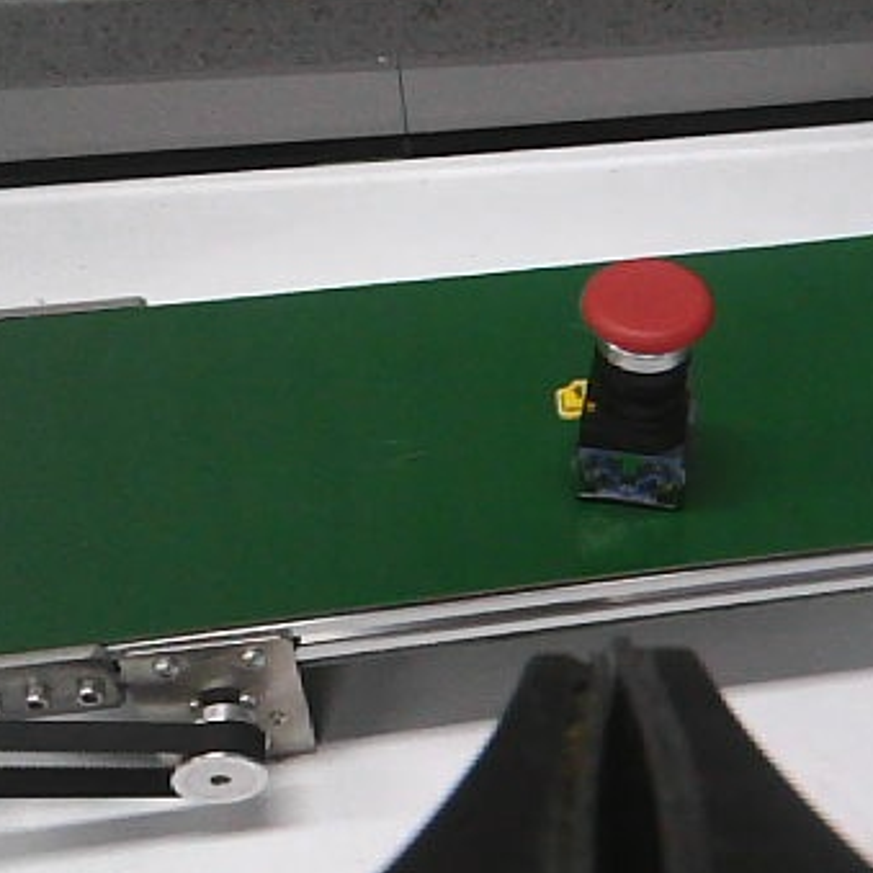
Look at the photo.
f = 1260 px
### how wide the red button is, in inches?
About 1.4 in across.

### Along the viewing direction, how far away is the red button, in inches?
Around 13.9 in.

